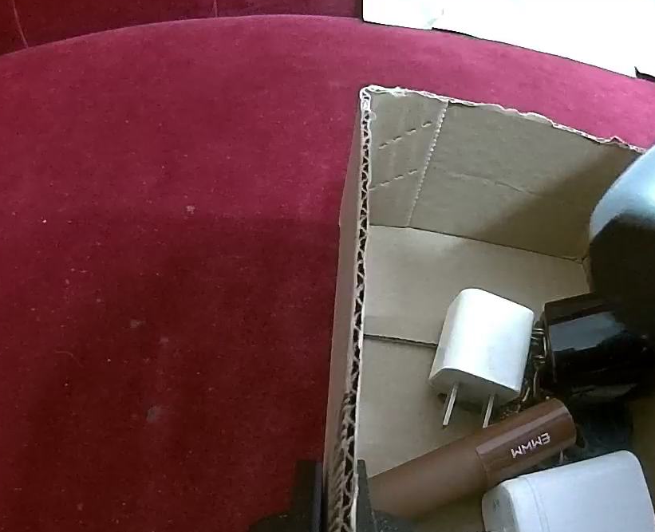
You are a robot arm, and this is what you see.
Say the depth of the cardboard box at [503, 171].
177 mm.

Say whether the surface at [483, 68] sits closer to the lens than the surface at [521, 404] does.
No.

So how far away from us is the surface at [143, 314] in this picture?
179 mm.

Compute the depth of the surface at [524, 503] in camera coordinates.
117 mm.

